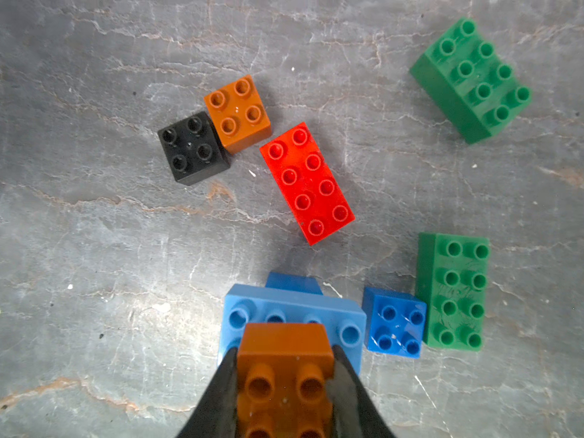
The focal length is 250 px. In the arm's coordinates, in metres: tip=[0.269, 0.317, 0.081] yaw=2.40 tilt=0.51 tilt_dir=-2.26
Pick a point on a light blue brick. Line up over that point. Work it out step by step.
Light blue brick: pixel (351, 322)
Where the gripper would land: (285, 358)
Error right in the image: about 0.028 m
Error up in the image: about 0.009 m
Image right, in the arm's axes = (cos(yaw), sin(yaw)) = (cos(2.40), sin(2.40)) = (-0.737, 0.675)
Image up, in the arm's axes = (-sin(yaw), cos(yaw)) = (-0.675, -0.737)
Move = error right * image right + error up * image up = 0.028 * (-0.737, 0.675) + 0.009 * (-0.675, -0.737) = (-0.027, 0.012) m
Goal = tip + move = (0.269, 0.317) + (-0.027, 0.012) = (0.242, 0.329) m
Distance to move = sqrt((-0.027)^2 + 0.012^2) = 0.030 m
Lined up before moving (within 0.02 m)? 0.030 >= 0.02, so no
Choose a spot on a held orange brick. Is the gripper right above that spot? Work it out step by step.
Held orange brick: pixel (284, 341)
Where the gripper would land: (285, 358)
Error right in the image: about 0.000 m
Error up in the image: about 0.011 m
Image right, in the arm's axes = (cos(yaw), sin(yaw)) = (cos(2.40), sin(2.40)) = (-0.737, 0.675)
Image up, in the arm's axes = (-sin(yaw), cos(yaw)) = (-0.675, -0.737)
Move = error right * image right + error up * image up = 0.000 * (-0.737, 0.675) + 0.011 * (-0.675, -0.737) = (-0.007, -0.008) m
Goal = tip + move = (0.269, 0.317) + (-0.007, -0.008) = (0.262, 0.309) m
Distance to move = sqrt((-0.007)^2 + (-0.008)^2) = 0.011 m
Lined up (within 0.02 m)? 0.011 < 0.02, so yes
